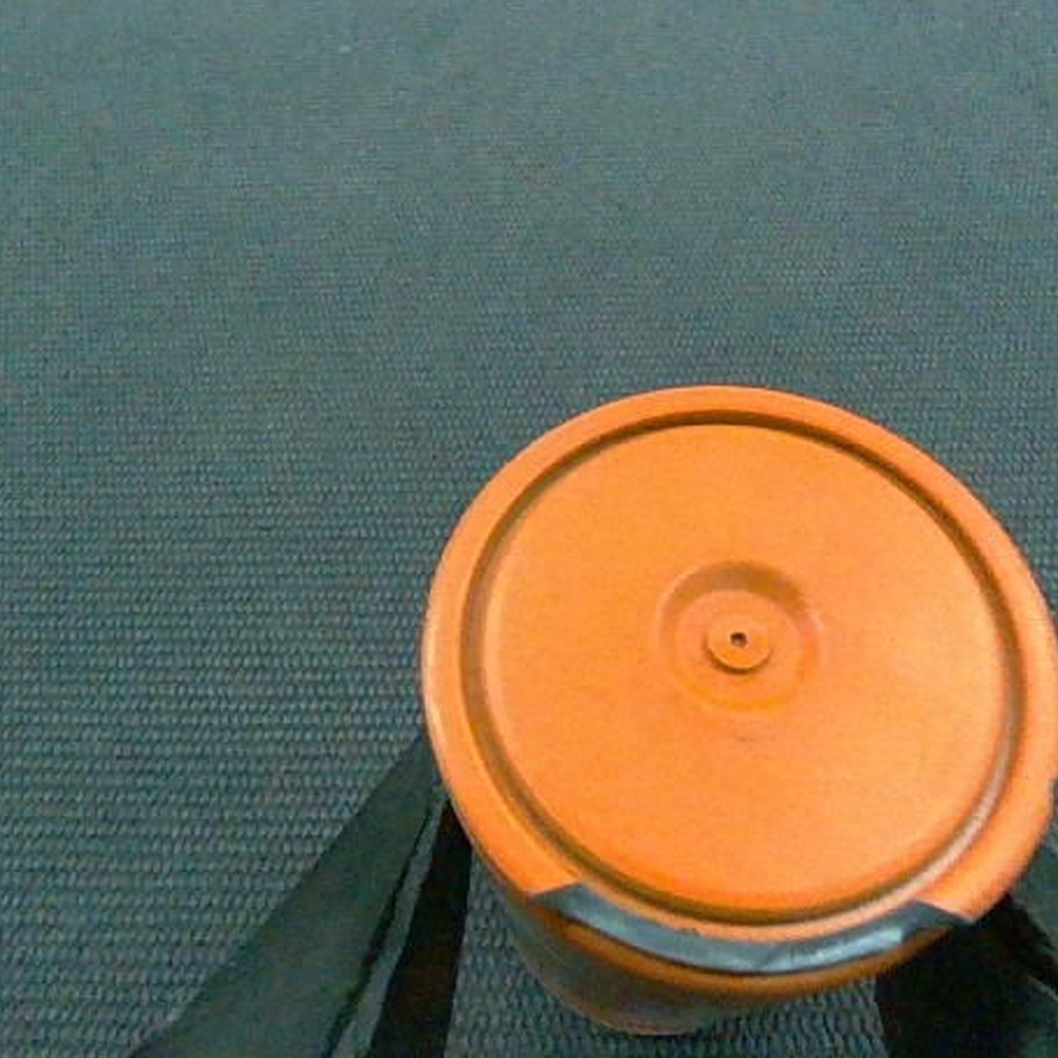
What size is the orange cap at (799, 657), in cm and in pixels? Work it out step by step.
Physical size ~ 4.5 cm
Edge pixels: (456, 801), (1025, 563)
Size in the image = sqrt((1025 - 456)**2 + (801 - 563)**2) = 617 px
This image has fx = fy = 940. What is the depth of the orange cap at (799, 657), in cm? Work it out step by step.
Depth = focal length * physical size / size in the image = 940 * 4.5 / 617 = 6.9 cm
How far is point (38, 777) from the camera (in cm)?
14.4
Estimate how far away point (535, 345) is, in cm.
19.1
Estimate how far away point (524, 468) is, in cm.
7.4
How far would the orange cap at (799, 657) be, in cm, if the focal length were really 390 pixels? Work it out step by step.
Depth = focal length * physical size / size in the image = 390 * 4.5 / 617 = 2.8 cm
